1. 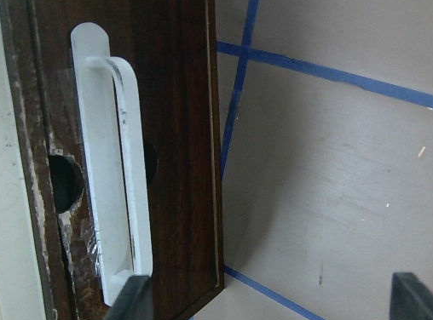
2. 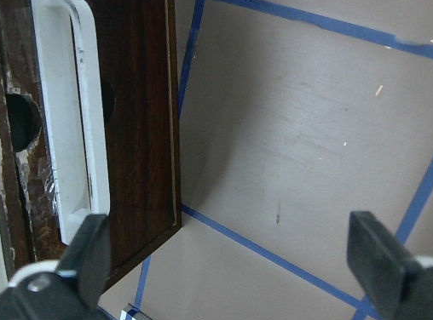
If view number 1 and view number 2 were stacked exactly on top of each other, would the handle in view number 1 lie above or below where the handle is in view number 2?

Below

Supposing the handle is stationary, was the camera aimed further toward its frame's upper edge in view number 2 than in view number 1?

No

